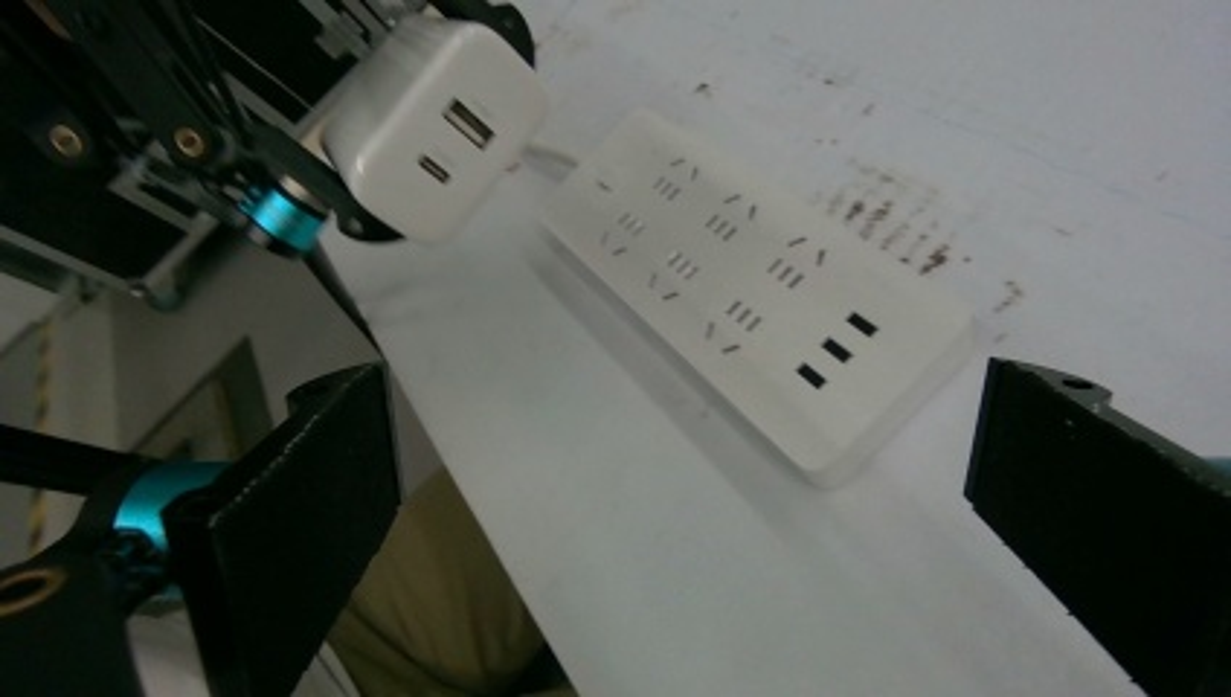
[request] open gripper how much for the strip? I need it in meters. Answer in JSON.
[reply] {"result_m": 0.085}
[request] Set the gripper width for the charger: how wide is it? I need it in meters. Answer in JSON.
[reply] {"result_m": 0.047}
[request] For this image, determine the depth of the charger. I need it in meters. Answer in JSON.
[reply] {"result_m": 0.136}
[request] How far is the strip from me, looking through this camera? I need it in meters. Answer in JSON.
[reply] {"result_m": 0.270}
